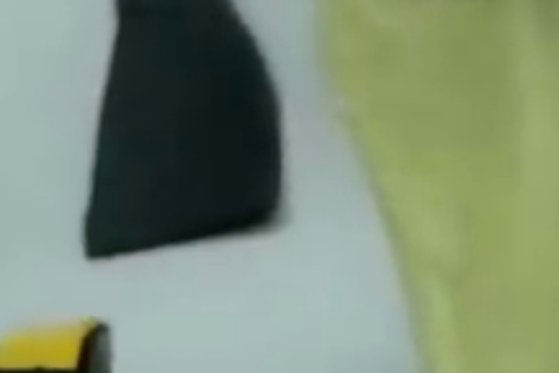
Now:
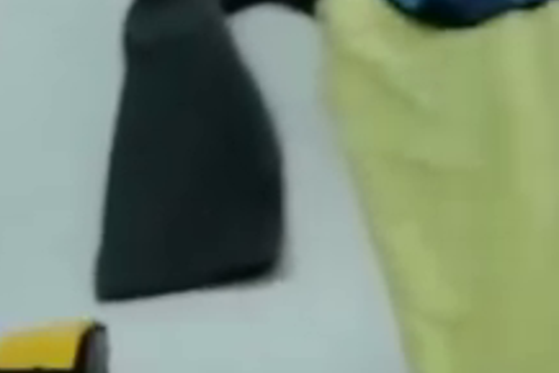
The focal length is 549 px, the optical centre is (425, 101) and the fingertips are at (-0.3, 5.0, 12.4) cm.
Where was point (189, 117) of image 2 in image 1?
[182, 72]
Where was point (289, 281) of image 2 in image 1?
[288, 231]
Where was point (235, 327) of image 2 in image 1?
[234, 279]
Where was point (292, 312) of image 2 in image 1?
[291, 263]
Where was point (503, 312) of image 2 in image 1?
[506, 262]
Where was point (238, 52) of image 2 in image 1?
[233, 8]
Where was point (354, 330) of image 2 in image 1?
[355, 280]
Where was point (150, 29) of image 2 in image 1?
out of view
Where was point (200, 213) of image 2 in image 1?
[193, 167]
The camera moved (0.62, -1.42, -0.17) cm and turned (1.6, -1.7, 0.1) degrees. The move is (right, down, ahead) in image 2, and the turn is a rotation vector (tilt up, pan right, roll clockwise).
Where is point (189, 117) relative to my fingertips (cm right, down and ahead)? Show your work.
Match in image 1: (182, 72)
Lens distortion: too large to triangulate
Estimated depth ≈ 24.8 cm
Right of the camera ≈ -11.4 cm
Down from the camera ≈ 0.7 cm
Offset = (right, down, depth) - fingertips = (-11.4, 0.7, 24.8) - (-0.3, 5.0, 12.4) = (-11.1, -4.3, 12.4) cm
Would the fingertips close on that exact spot? no
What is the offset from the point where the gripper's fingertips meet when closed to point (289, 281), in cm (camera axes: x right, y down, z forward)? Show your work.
Match in image 1: (288, 231)
Lens distortion: too large to triangulate
Estimated depth ≈ 19.6 cm
Right of the camera ≈ -5.1 cm
Down from the camera ≈ 6.8 cm
Offset = (right, down, depth) - fingertips = (-5.1, 6.8, 19.6) - (-0.3, 5.0, 12.4) = (-4.8, 1.8, 7.2) cm
Would the fingertips close on that exact spot? no
